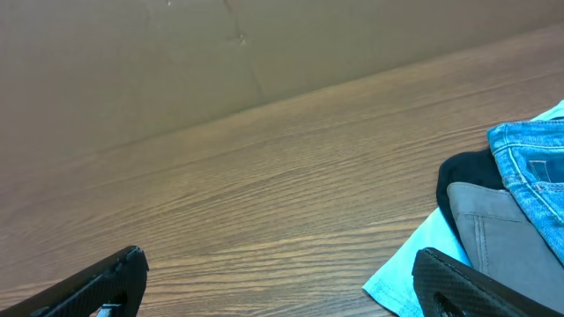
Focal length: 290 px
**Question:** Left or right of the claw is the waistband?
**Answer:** Right.

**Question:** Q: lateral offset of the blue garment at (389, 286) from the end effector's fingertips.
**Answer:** 9 centimeters right.

